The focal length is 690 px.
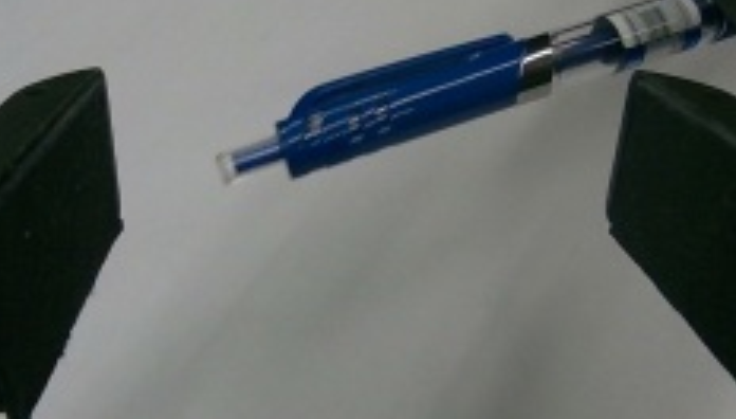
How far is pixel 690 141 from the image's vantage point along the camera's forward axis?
9.3 centimetres

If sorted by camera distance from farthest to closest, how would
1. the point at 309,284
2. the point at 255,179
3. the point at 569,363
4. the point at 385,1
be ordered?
1. the point at 385,1
2. the point at 255,179
3. the point at 309,284
4. the point at 569,363

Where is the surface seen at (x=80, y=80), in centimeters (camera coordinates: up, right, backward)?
(1.9, -4.2, -9.6)

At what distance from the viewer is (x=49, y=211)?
0.273 ft

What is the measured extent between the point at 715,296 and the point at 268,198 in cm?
13.4

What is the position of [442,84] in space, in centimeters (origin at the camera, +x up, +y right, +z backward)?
(2.1, 1.2, -11.6)

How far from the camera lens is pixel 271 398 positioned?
0.17 meters

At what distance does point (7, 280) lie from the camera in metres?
0.07

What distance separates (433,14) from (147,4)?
117 mm

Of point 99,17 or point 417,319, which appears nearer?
point 417,319

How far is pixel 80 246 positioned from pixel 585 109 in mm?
158

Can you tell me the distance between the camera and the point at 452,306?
176 millimetres

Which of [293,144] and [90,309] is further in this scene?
[90,309]

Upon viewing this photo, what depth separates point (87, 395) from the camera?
6.86 inches

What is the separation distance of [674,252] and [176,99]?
177mm

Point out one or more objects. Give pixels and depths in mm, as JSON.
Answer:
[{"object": "pen", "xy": [439, 96], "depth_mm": 116}]

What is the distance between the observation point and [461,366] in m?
0.17

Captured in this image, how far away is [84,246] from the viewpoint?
94 mm
